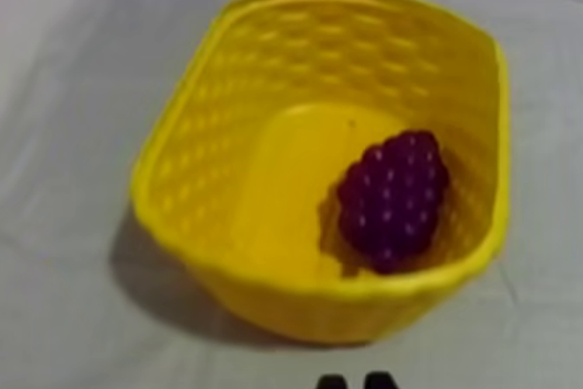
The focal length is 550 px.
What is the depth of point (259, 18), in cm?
33.6
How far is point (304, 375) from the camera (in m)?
0.325
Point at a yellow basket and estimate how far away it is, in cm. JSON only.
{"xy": [292, 295], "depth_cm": 23.8}
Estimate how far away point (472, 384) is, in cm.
32.8
